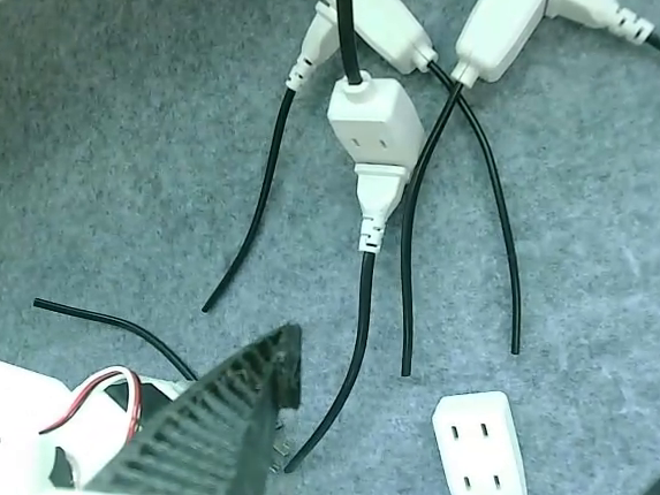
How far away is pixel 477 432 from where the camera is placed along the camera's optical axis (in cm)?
21.0

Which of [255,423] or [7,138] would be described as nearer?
[255,423]

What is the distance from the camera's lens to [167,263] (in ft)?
0.986

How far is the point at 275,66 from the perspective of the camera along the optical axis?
0.267m

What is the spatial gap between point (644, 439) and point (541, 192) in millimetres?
104

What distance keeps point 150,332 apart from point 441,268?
6.97 inches

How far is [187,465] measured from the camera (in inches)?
3.30

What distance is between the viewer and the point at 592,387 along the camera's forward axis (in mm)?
207

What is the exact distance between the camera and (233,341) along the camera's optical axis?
282mm

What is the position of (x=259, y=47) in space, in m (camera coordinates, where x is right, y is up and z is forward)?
(-0.036, 0.103, 0.271)

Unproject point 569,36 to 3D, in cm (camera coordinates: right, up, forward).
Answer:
(9.6, 8.5, 20.8)

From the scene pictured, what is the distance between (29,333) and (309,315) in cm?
21.2

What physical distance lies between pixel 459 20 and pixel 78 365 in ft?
0.970

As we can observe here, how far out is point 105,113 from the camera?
318 mm

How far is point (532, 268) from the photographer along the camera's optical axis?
0.216 metres

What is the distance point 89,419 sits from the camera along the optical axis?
18.7 centimetres

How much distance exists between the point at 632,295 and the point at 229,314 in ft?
0.627

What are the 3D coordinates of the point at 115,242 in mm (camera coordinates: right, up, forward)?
(-129, 3, 318)

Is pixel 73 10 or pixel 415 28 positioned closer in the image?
pixel 415 28

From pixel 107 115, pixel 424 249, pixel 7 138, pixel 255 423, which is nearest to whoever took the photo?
pixel 255 423

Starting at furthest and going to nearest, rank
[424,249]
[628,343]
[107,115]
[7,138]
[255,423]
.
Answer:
1. [7,138]
2. [107,115]
3. [424,249]
4. [628,343]
5. [255,423]

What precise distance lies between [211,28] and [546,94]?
0.178 meters
